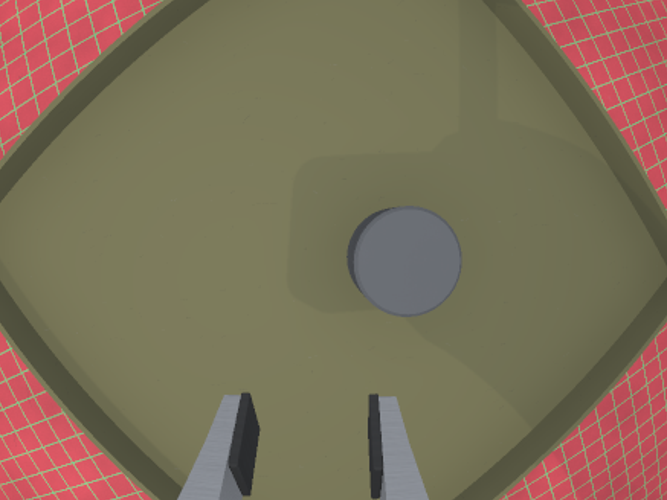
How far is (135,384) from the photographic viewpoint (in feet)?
0.68

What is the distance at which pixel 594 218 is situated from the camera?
0.721ft

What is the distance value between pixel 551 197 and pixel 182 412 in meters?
0.22

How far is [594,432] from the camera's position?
233 millimetres

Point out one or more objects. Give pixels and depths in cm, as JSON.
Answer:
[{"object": "cylinder", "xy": [405, 259], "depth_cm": 18.2}, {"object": "tray", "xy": [260, 198], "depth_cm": 20.5}]

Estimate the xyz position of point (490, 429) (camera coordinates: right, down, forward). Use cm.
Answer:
(8.6, 10.0, 22.3)

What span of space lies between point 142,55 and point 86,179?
6.8 centimetres

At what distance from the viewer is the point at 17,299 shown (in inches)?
7.79

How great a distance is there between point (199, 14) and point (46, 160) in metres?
0.11

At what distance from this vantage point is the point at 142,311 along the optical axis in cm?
20.4

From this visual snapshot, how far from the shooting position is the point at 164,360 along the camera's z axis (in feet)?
0.68

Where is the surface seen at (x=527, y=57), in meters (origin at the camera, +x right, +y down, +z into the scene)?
(0.105, -0.105, 0.211)

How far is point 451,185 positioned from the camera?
21.2 centimetres

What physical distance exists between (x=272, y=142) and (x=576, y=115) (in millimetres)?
166

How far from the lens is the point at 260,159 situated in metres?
0.20
